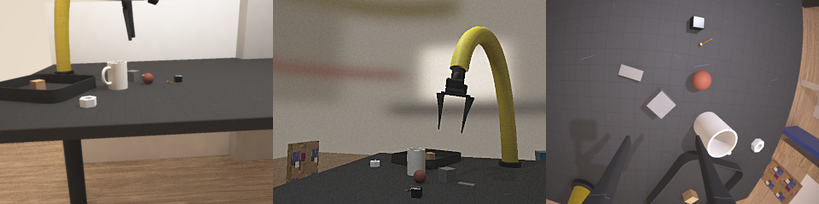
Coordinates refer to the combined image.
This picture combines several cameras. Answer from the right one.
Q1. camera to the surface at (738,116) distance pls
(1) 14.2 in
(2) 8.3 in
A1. (1)

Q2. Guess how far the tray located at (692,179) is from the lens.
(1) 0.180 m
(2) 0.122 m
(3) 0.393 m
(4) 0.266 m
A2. (3)

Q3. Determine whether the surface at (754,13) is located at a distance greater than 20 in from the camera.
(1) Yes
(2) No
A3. (2)

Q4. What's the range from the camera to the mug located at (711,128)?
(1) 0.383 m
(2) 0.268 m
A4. (2)

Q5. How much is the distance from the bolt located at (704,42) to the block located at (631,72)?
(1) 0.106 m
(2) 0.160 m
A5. (2)

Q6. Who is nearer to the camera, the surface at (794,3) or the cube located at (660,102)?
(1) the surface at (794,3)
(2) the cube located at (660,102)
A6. (2)

